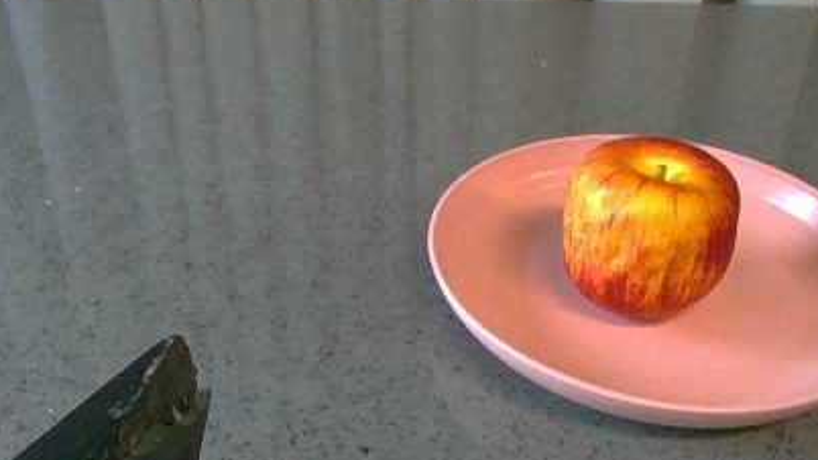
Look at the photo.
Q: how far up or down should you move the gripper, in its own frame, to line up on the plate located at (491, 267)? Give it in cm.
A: The up/down move of the end effector in its own frame that lines it up with the plate located at (491, 267) is 14.5 cm down.
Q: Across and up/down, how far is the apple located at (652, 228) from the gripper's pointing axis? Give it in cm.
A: It's 6.6 cm right and 9.7 cm down in the gripper's frame.
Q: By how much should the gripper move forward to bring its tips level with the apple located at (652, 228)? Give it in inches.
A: I'd say 6.8 in.
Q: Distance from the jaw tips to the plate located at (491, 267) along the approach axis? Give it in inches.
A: Something like 8.4 in.
